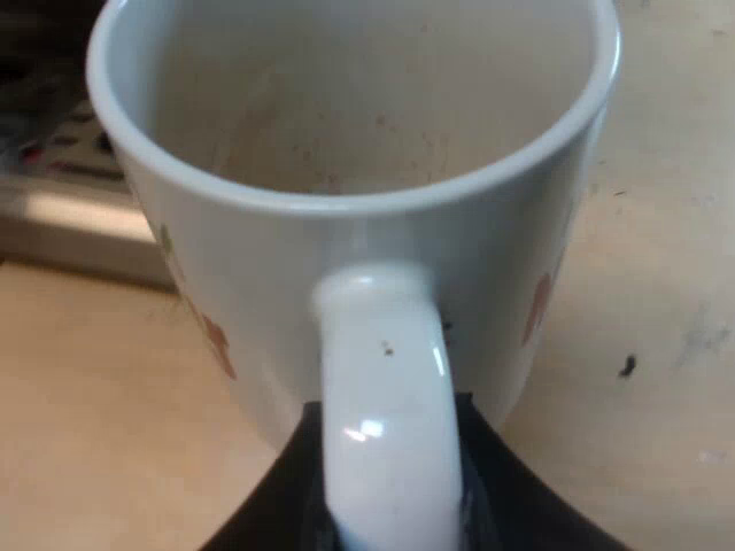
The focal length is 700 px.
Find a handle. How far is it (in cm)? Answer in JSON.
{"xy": [392, 441], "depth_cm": 8.0}
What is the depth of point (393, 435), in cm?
8.1
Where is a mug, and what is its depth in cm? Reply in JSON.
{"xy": [356, 171], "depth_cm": 17.2}
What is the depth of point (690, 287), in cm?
35.6
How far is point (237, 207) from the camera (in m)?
0.092
